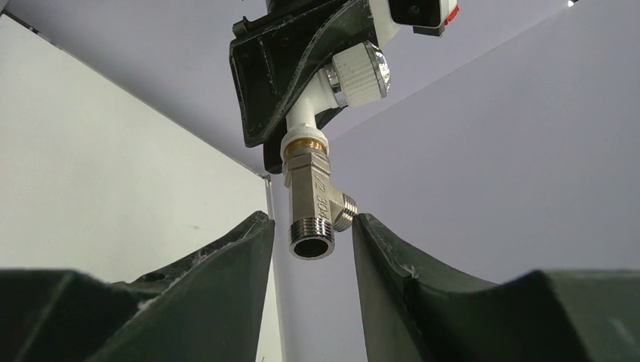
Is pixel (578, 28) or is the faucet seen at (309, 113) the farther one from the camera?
pixel (578, 28)
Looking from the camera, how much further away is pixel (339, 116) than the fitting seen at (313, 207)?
around 792 mm
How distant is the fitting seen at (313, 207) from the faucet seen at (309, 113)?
around 79 mm
